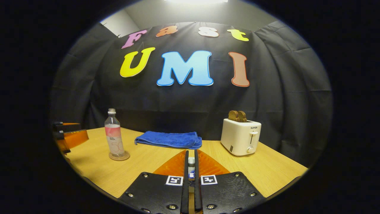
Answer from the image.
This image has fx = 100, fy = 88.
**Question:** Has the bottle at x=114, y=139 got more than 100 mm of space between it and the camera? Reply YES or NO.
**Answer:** YES

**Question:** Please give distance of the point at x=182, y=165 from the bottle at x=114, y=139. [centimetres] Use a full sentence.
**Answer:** Measured point to point, the point at x=182, y=165 and the bottle at x=114, y=139 are 28.1 cm apart.

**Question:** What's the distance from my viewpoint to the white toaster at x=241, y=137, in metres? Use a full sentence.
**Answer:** The z-distance from the camera to the white toaster at x=241, y=137 is 0.324 m.

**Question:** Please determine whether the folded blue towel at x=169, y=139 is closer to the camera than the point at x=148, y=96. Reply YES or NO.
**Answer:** YES

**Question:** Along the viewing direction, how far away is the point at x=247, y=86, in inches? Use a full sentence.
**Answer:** In camera coordinates, the point at x=247, y=86 has a depth of 21.6 in.

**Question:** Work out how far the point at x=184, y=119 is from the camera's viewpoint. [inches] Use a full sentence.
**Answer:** The z-distance from the camera to the point at x=184, y=119 is 22.7 in.

